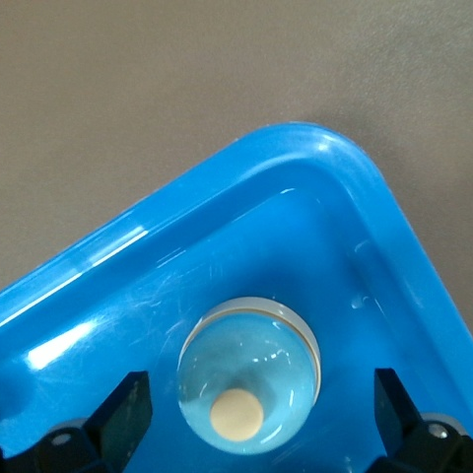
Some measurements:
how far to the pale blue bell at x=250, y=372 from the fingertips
Approximately 2.2 centimeters
